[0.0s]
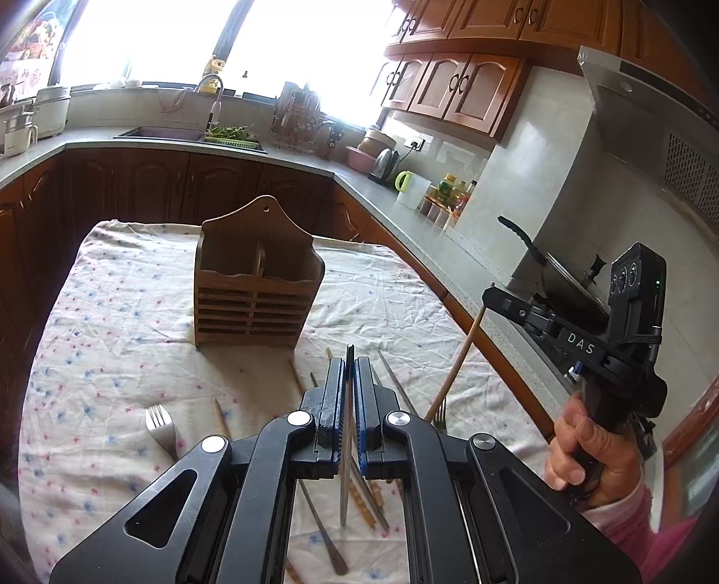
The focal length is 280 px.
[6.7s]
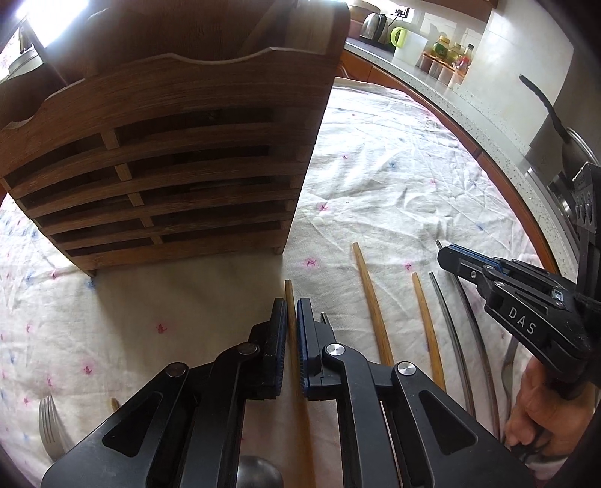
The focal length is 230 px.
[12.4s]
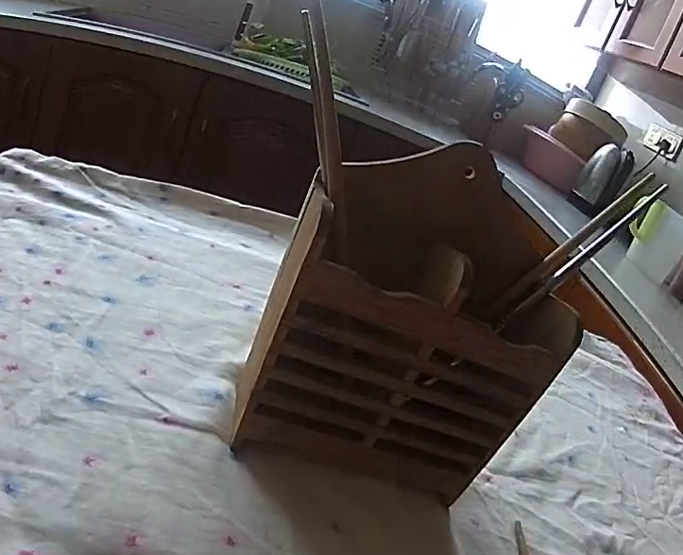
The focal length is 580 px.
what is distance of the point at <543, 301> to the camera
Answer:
31.3 cm
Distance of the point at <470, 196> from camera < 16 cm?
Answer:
no
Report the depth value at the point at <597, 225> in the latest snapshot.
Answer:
31.8 cm
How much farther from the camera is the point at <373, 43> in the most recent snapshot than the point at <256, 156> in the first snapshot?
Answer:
56.5 cm
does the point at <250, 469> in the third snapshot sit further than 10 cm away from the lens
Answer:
yes
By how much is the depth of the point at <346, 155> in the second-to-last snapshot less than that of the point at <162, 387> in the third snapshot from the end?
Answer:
3.3 cm
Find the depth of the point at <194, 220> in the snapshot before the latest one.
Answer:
10.2 cm
